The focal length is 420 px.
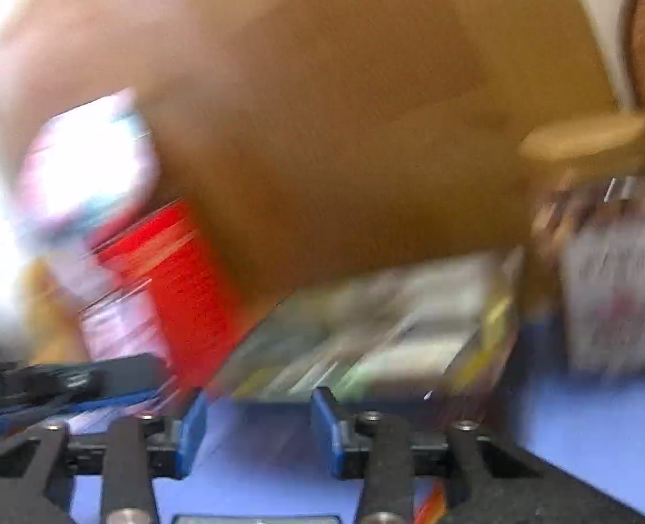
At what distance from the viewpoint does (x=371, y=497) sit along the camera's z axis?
62 mm

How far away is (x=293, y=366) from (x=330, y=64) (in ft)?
0.73

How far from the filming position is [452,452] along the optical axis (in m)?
0.08

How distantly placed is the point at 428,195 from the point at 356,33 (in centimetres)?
13.9

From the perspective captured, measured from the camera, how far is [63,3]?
1.173 ft

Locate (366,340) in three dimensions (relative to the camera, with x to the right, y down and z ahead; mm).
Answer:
(28, 48, 265)

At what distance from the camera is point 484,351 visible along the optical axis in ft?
0.66

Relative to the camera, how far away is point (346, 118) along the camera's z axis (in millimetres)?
332

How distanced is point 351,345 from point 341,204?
0.499ft

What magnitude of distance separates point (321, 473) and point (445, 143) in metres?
0.26

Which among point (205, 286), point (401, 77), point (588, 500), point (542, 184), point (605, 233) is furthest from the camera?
point (205, 286)

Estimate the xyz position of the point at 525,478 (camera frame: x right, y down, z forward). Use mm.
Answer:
(42, 41, 70)

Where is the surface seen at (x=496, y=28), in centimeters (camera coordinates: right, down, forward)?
(12.4, -15.9, 24.7)

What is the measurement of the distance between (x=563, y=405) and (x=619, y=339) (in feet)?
0.18

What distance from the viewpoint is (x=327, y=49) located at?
30.2 cm

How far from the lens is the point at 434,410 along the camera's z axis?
0.20 meters

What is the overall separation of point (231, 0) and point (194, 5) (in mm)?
39

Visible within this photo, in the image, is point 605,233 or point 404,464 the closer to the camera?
point 404,464

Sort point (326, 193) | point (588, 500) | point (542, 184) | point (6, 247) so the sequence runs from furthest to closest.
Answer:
point (6, 247), point (326, 193), point (542, 184), point (588, 500)

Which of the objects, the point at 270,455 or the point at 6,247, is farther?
the point at 6,247

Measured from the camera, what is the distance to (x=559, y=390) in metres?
0.25

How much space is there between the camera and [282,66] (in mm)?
324

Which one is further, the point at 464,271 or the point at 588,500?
the point at 464,271
